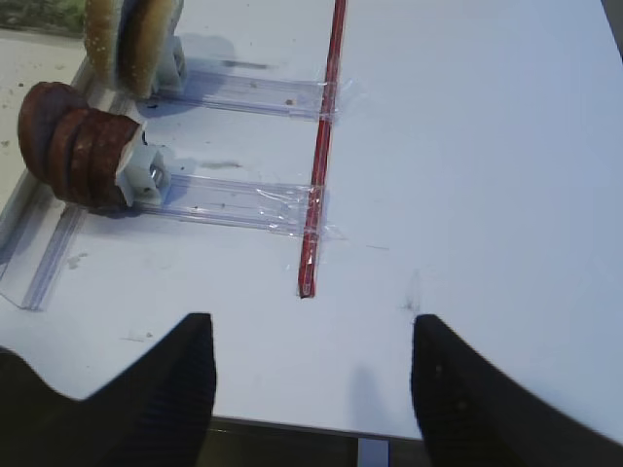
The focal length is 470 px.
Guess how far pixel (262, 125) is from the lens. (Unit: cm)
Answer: The camera is 38.2 cm from pixel (262, 125).
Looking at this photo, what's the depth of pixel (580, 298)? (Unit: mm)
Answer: Somewhere near 314 mm.
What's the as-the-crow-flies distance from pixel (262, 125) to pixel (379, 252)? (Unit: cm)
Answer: ~14.3 cm
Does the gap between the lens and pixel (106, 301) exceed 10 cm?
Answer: yes
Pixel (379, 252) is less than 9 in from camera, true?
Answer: no
